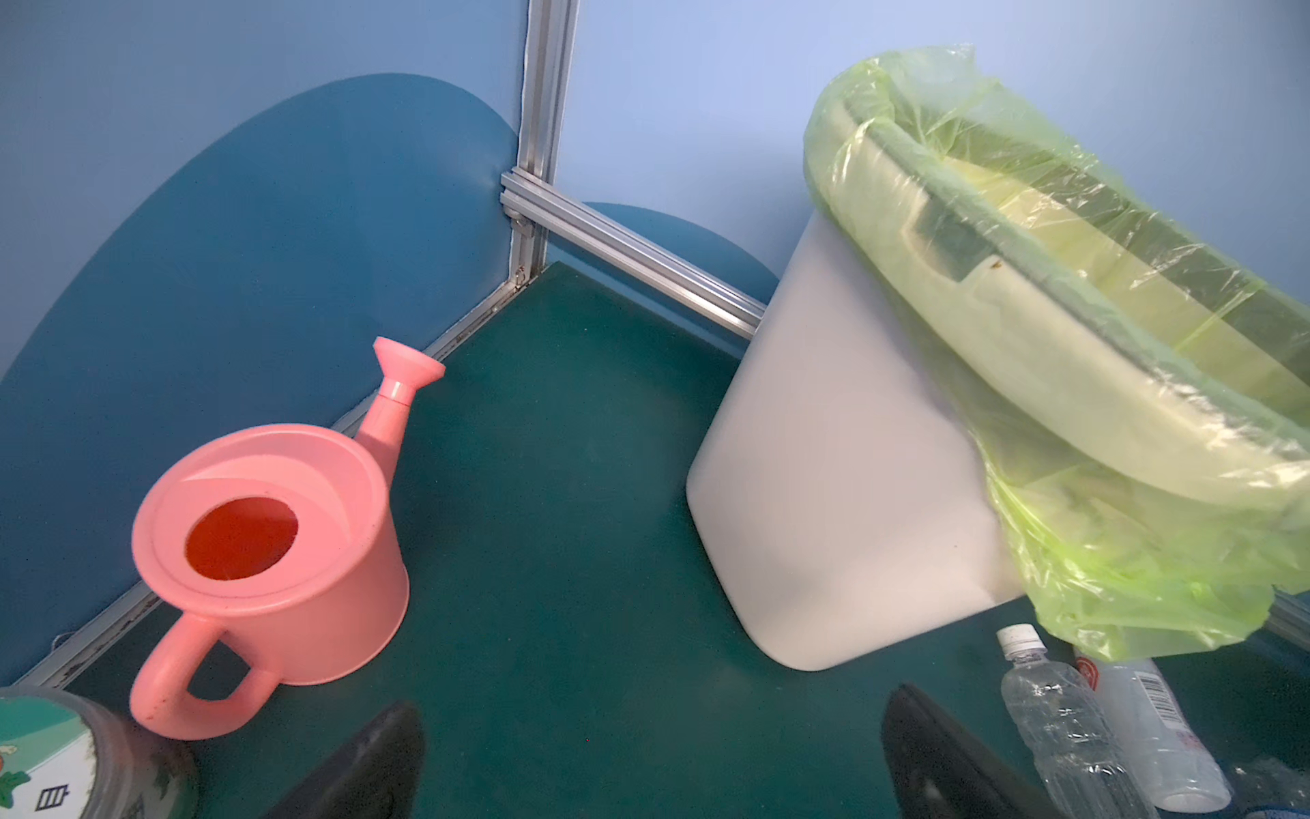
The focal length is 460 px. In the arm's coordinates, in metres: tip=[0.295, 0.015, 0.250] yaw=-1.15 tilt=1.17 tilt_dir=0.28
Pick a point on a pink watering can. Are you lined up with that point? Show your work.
Pink watering can: pixel (311, 607)
Where the gripper would land if it went straight down: (514, 797)
Offset right in the image ≈ -0.109 m
Offset up in the image ≈ 0.058 m
Image right, in the arm's axes = (cos(yaw), sin(yaw)) = (cos(-1.15), sin(-1.15)) = (0.408, -0.913)
Image up, in the arm's axes = (-sin(yaw), cos(yaw)) = (0.913, 0.408)
Move = offset right × image right + offset up × image up = -0.109 × (0.408, -0.913) + 0.058 × (0.913, 0.408) = (0.008, 0.123) m
New position = tip + move = (0.295, 0.015) + (0.008, 0.123) = (0.303, 0.138) m
Length of the move = √(0.008² + 0.123²) = 0.123 m
Lined up (within 0.02 m)? 0.123 ≥ 0.02, so no
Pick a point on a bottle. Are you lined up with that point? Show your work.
Bottle: pixel (1057, 714)
Where the gripper would land if it went straight down: (514, 797)
Offset right in the image ≈ 0.409 m
Offset up in the image ≈ 0.049 m
Image right, in the arm's axes = (cos(yaw), sin(yaw)) = (cos(-1.15), sin(-1.15)) = (0.408, -0.913)
Image up, in the arm's axes = (-sin(yaw), cos(yaw)) = (0.913, 0.408)
Move = offset right × image right + offset up × image up = 0.409 × (0.408, -0.913) + 0.049 × (0.913, 0.408) = (0.212, -0.353) m
New position = tip + move = (0.295, 0.015) + (0.212, -0.353) = (0.507, -0.338) m
Length of the move = √(0.212² + (-0.353)²) = 0.412 m
Lined up (within 0.02 m)? 0.412 ≥ 0.02, so no
